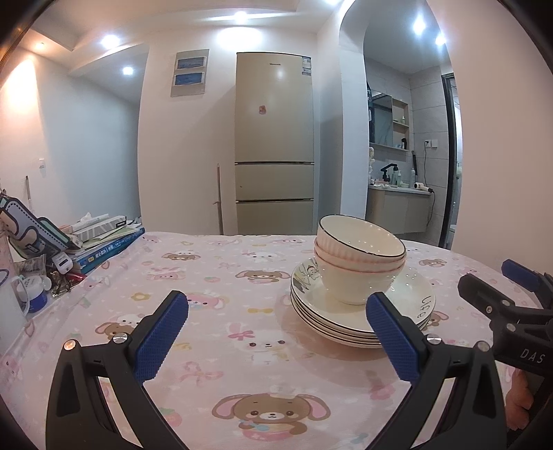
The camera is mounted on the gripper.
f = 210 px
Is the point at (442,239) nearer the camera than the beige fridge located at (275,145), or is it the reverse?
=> Between the point at (442,239) and the beige fridge located at (275,145), the one closer to the camera is the beige fridge located at (275,145).
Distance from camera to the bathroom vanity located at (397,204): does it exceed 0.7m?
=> yep
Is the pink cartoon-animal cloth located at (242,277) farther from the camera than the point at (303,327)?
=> yep
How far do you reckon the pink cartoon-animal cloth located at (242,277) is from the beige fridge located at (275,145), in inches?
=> Taking depth into account, the pink cartoon-animal cloth located at (242,277) and the beige fridge located at (275,145) are 42.5in apart.
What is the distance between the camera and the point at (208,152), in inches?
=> Measured from the camera, the point at (208,152) is 63.8in away.
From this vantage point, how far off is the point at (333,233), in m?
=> The camera sees the point at (333,233) at a depth of 0.265m.
